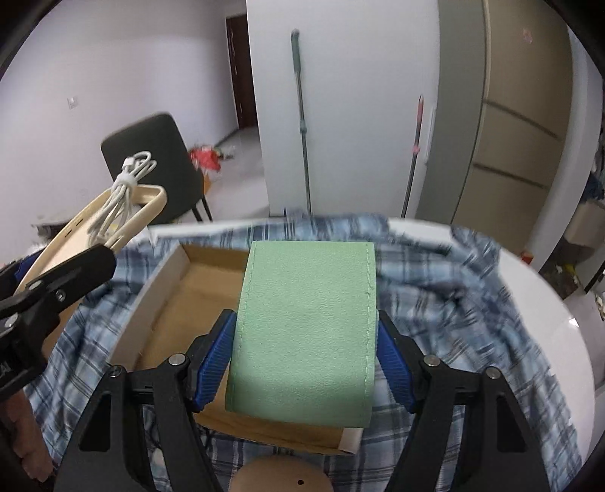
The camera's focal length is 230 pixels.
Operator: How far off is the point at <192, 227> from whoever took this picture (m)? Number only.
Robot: 0.371
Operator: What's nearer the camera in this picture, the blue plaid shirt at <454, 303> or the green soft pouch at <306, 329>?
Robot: green soft pouch
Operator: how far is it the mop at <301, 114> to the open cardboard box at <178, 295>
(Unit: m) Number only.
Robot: 1.096
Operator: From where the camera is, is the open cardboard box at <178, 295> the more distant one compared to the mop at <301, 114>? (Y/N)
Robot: N
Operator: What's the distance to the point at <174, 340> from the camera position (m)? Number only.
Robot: 0.218
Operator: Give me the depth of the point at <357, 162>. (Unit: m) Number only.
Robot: 1.191
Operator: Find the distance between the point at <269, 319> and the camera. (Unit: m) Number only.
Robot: 0.106
